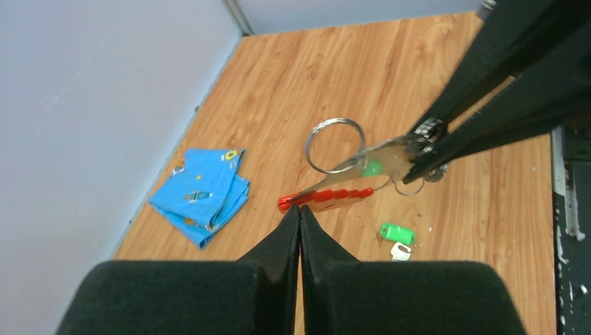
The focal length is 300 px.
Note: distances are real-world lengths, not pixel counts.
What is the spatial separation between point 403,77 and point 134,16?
562 mm

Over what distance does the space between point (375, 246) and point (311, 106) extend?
1.059ft

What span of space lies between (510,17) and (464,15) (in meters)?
0.631

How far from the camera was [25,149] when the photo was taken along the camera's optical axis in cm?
48.4

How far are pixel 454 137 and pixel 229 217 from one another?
0.470m

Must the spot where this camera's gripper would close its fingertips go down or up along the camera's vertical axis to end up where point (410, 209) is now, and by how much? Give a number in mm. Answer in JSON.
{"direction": "down", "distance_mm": 38}

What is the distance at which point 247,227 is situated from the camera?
0.525 meters

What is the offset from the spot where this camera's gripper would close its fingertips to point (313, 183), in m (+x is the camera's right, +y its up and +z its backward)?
(0.022, -0.003, -0.376)

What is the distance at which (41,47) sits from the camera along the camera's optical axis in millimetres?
490

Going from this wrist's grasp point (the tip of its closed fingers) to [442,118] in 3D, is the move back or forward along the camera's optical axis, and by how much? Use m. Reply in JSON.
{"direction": "back", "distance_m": 0.023}

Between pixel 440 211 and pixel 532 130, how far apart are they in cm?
31.1

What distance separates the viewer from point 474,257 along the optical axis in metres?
0.381

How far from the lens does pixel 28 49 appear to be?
0.476 meters

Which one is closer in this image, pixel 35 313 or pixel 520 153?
pixel 520 153

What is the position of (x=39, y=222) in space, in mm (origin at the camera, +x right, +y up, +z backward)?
(-449, -89, -510)

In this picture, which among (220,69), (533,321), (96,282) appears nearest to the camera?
(96,282)

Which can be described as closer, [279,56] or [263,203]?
[263,203]

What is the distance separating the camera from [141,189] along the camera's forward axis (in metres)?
0.671

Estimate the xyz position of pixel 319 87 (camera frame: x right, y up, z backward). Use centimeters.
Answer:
(4.0, 17.8, -64.8)

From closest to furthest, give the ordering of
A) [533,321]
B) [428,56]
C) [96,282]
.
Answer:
1. [96,282]
2. [533,321]
3. [428,56]

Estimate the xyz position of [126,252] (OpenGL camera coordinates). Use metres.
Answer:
(-0.348, -0.163, -0.595)

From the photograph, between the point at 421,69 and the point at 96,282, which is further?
the point at 421,69

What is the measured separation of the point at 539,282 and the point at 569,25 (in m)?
0.358

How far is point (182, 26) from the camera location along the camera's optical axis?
0.721 metres

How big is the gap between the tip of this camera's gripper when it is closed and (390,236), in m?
0.309

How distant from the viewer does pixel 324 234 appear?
104mm

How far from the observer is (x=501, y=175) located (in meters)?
0.421
